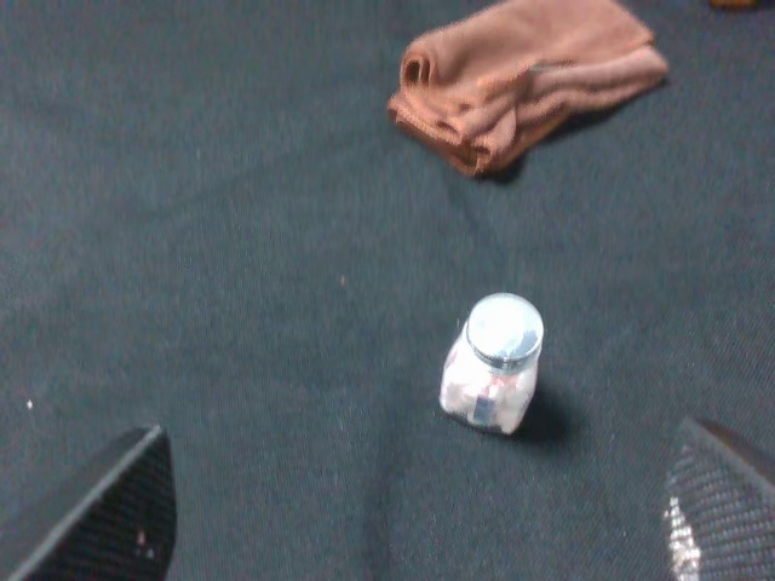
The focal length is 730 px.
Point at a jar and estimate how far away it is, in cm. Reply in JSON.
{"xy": [491, 363], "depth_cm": 30.1}
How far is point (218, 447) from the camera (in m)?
0.12
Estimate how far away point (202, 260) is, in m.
0.42
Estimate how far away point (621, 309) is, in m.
0.40
